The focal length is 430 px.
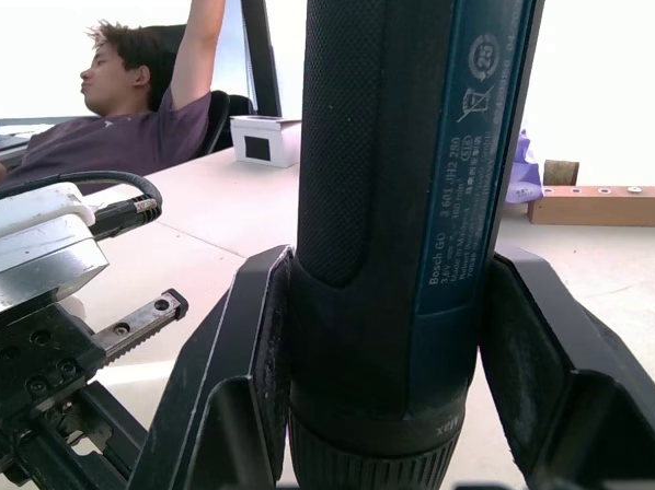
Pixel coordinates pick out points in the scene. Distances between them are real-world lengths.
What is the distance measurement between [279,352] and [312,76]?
0.151 feet

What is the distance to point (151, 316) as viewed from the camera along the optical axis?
16.7cm

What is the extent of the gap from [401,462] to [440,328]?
29 mm

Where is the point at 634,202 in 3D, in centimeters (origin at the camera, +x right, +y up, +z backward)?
(28.4, 3.9, -39.0)

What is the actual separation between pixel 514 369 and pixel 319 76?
5.6cm

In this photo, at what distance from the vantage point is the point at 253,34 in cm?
88.0

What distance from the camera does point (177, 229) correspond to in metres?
0.47

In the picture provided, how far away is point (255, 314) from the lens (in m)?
0.07

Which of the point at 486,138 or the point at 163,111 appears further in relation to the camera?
the point at 163,111

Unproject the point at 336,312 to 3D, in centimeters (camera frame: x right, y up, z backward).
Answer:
(0.2, -1.1, -7.2)

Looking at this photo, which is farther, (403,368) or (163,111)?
(163,111)

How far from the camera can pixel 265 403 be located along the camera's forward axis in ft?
0.21

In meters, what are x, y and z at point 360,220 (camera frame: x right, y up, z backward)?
(0.005, 0.004, -0.065)

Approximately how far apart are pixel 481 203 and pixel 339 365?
0.120 feet

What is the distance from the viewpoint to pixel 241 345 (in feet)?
0.20

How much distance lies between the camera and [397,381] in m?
0.07

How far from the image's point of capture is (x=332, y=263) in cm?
7.0

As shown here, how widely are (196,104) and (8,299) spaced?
2.892 ft

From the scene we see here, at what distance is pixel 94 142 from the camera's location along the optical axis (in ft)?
2.88

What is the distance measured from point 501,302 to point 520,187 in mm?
377
